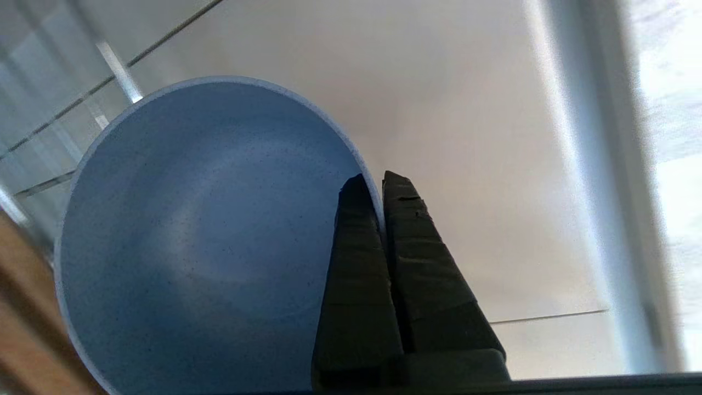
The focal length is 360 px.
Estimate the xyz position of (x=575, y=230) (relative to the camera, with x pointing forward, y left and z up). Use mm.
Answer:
(250, -161, -19)

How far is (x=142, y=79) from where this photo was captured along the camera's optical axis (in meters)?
0.289

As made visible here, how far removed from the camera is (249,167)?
0.526 ft

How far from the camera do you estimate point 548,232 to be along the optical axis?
0.258m

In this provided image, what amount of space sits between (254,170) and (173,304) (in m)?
0.067

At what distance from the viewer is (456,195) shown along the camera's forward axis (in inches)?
10.41

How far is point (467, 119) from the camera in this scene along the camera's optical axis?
23.8 centimetres

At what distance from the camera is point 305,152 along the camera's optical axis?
0.154 meters

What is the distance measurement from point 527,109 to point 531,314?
0.172 metres

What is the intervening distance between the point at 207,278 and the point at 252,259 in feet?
0.072

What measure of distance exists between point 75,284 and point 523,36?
248mm

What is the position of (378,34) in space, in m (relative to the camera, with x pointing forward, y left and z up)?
(0.227, -0.019, 0.107)

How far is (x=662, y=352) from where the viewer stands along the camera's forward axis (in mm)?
270

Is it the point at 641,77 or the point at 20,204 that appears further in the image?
the point at 20,204

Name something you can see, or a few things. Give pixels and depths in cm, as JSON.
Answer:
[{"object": "light-blue bowl", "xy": [208, 236], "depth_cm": 16.5}]

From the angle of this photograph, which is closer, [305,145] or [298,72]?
[305,145]

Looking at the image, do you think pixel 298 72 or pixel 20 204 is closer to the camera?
pixel 298 72

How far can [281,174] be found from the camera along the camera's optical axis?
6.28 inches
